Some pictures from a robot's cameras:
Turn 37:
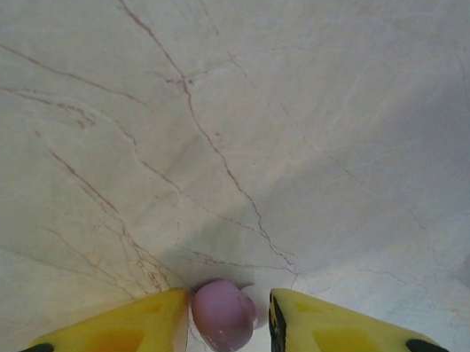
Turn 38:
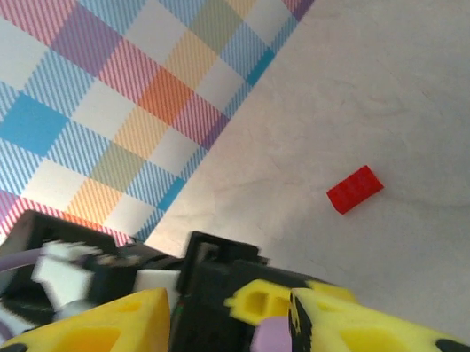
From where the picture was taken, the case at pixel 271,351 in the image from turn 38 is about eleven centimetres away.
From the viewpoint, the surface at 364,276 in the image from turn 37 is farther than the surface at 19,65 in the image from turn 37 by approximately nine centimetres.
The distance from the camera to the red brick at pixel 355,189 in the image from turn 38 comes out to forty-five centimetres.
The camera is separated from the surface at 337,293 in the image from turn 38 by fifteen centimetres.
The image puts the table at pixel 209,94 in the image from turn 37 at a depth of six centimetres.
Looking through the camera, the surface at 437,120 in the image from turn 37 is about ten centimetres away.
